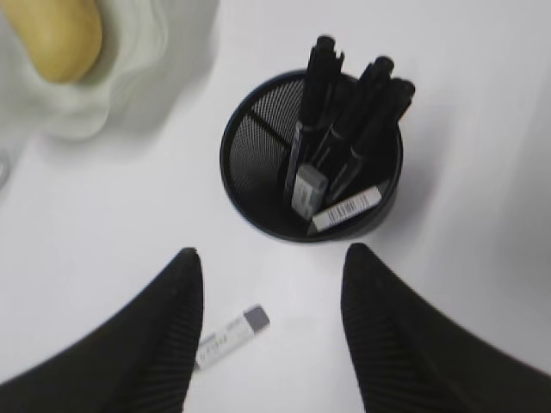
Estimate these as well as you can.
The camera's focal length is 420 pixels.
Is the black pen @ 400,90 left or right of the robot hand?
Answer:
right
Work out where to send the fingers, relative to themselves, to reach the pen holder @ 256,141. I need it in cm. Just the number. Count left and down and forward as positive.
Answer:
(0.6, -0.7, 10.6)
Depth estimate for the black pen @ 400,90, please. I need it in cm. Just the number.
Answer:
14.4
